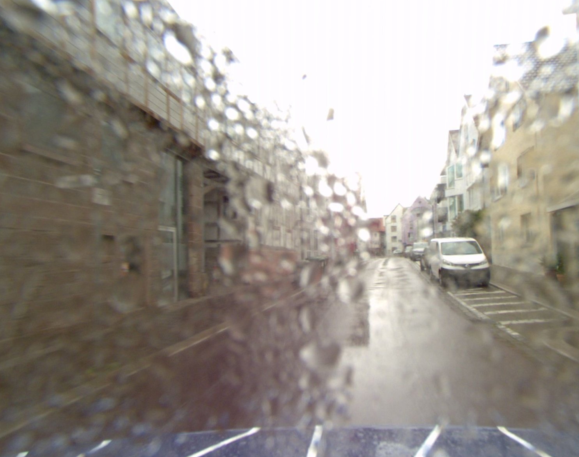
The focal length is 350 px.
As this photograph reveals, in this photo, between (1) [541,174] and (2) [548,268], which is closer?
(2) [548,268]

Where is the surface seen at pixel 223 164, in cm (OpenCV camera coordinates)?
(-221, -218, 1275)

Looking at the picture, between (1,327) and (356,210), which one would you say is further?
(356,210)

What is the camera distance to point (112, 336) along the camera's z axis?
23.6 feet

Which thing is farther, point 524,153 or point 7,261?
point 524,153

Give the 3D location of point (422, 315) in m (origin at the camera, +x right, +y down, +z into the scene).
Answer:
(3.30, 2.16, 8.38)

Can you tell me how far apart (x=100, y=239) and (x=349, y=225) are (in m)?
43.6

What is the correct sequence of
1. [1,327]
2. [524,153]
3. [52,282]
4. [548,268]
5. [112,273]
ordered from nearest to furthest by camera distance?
1. [1,327]
2. [52,282]
3. [112,273]
4. [548,268]
5. [524,153]

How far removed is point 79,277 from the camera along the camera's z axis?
22.1 ft

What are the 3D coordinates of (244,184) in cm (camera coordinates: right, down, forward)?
(-177, -175, 1484)

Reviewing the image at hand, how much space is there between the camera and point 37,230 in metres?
6.03

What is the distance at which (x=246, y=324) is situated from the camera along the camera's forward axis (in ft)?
26.2

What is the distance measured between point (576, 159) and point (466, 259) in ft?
20.6

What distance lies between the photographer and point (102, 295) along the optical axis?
286 inches

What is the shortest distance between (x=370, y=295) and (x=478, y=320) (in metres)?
4.81

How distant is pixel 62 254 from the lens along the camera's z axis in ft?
21.1

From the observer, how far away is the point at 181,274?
34.3 ft

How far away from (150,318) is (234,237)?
21.9 ft

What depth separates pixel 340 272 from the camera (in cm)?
2199

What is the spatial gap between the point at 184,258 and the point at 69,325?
445 cm

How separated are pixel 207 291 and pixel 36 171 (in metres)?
6.40

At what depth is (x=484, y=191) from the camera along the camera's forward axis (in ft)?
94.9

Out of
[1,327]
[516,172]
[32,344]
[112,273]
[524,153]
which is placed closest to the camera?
[1,327]
